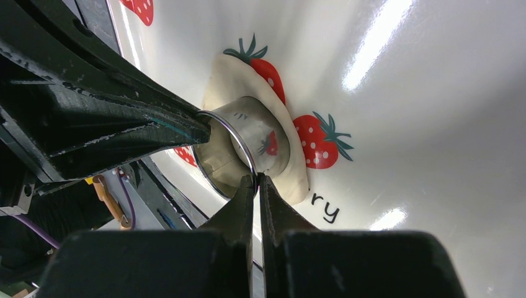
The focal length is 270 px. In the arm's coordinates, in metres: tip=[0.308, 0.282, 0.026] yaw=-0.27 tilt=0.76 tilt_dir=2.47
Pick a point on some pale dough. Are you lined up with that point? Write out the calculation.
Pale dough: at (236, 82)
Where the gripper would land if it went straight down: (279, 166)
Gap right in the picture ≈ -0.041 m
Gap up in the picture ≈ 0.039 m
Picture right, in the arm's axes = (cos(yaw), sin(yaw)) = (cos(-0.27), sin(-0.27)) = (0.964, -0.267)
Picture up, in the arm's axes = (-sin(yaw), cos(yaw)) = (0.267, 0.964)
Move = gap right * picture right + gap up * picture up = -0.041 * (0.964, -0.267) + 0.039 * (0.267, 0.964) = (-0.029, 0.049) m
New position = tip + move = (0.308, 0.282) + (-0.029, 0.049) = (0.279, 0.331) m
Length of the move = sqrt((-0.029)^2 + 0.049^2) = 0.057 m
Lined up (within 0.02 m)? 0.057 >= 0.02, so no
